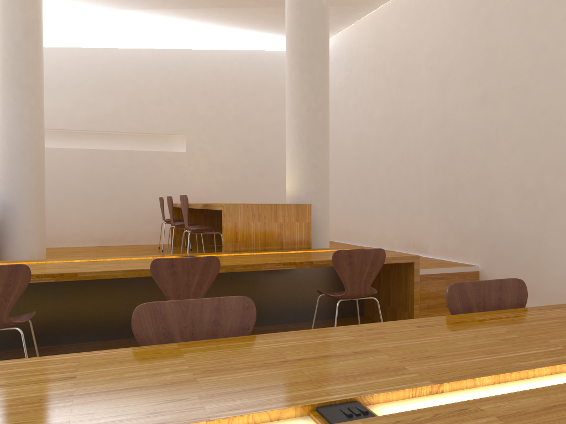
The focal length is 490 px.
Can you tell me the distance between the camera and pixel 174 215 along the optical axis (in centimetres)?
684

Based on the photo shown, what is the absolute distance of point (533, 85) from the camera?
163 inches

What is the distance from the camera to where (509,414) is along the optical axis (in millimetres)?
915

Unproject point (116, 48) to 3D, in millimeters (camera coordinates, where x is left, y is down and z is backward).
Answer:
(2381, -2349, -7026)

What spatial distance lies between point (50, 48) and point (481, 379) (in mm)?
7191

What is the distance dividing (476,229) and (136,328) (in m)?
4.07

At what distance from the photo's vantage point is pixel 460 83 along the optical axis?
4985 millimetres

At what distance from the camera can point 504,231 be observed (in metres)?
4.46

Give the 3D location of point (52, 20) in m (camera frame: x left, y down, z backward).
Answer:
(3.22, -2.68, -6.84)

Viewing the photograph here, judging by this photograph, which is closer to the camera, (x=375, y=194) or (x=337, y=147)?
(x=375, y=194)

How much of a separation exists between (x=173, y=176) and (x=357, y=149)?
2.75 meters

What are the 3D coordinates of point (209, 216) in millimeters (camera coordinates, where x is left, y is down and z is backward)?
(1056, 67, -7015)

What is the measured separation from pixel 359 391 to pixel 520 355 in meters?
0.51

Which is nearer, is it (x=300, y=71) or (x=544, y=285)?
(x=544, y=285)

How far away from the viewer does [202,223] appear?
6.98 m

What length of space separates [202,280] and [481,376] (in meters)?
1.89

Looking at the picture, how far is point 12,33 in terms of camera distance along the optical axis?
4894 millimetres

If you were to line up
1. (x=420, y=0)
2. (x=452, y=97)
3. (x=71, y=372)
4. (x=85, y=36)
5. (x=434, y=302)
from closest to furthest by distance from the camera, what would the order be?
(x=71, y=372) < (x=434, y=302) < (x=452, y=97) < (x=420, y=0) < (x=85, y=36)

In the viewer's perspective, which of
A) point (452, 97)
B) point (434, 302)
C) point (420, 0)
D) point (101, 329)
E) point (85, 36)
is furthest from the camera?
point (85, 36)

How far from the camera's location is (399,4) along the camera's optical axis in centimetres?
598

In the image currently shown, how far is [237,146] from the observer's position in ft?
25.2

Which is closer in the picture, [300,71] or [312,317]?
[312,317]

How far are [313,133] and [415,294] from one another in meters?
1.82
